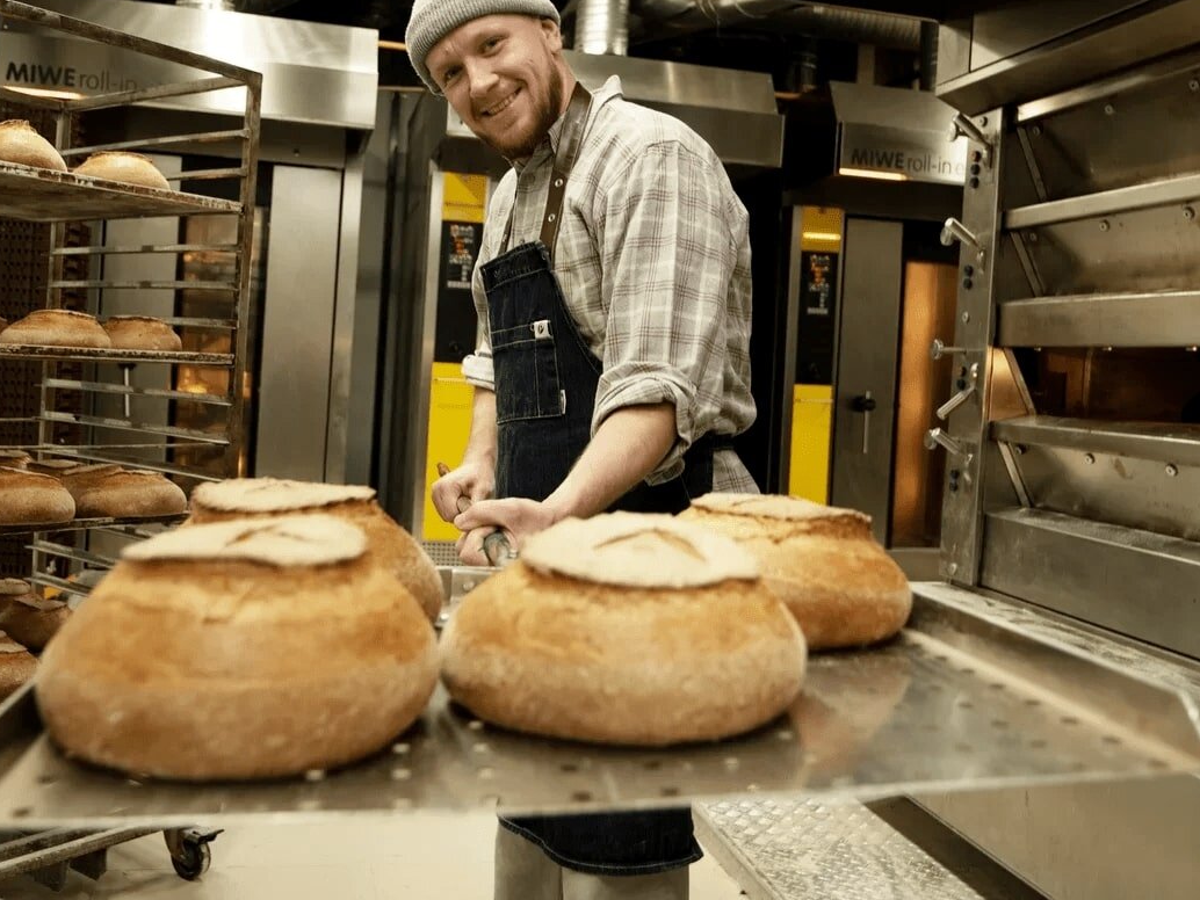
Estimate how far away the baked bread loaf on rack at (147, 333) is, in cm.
249.6
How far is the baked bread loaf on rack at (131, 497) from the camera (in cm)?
236.7
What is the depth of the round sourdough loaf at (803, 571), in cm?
97.2
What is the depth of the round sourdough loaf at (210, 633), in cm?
67.4
